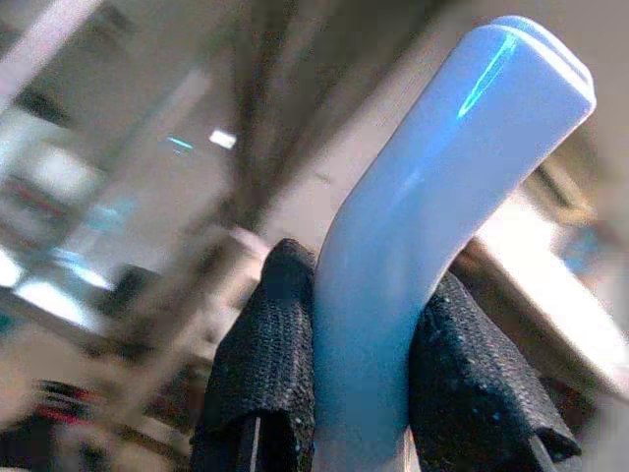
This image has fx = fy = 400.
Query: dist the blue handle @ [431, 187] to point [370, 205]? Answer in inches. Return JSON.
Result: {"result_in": 0.4}
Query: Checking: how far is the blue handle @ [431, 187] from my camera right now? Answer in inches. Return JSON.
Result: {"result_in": 2.6}
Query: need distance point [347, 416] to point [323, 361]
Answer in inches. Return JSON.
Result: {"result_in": 0.4}
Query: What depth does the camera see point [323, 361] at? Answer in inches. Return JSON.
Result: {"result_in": 2.8}
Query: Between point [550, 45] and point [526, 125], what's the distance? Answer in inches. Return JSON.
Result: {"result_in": 0.6}
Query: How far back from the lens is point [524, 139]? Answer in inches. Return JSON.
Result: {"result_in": 2.6}
